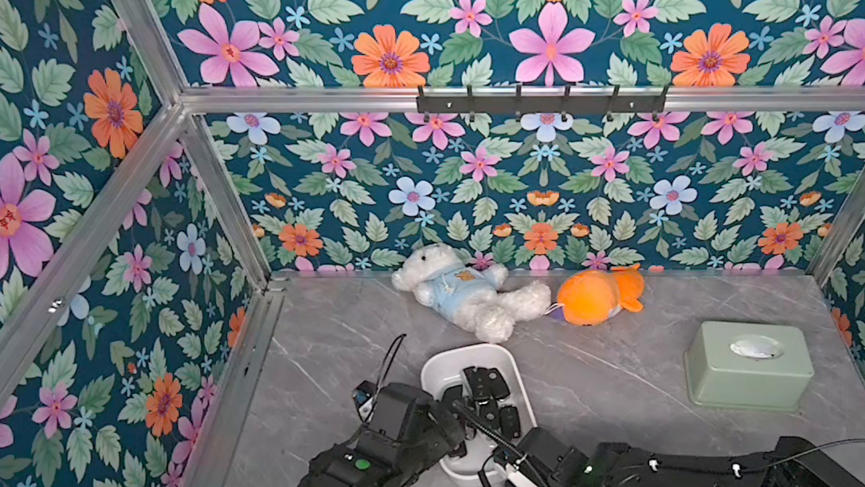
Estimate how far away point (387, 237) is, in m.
1.192
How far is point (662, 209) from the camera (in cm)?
114.5
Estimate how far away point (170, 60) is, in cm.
90.2
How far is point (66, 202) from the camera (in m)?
0.745
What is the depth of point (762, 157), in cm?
105.6
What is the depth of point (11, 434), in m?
0.669
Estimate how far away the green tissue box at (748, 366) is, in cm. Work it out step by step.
Physical size ≈ 15.4 cm
Opposite edges: (745, 410), (750, 322)
Size in the image = √((750 - 745)² + (410 - 322)²) = 88 px
Focal length ≈ 580 px
Distance from the camera = focal length · physical size / size in the image = 580 · 15.4 / 88 = 101.5 cm
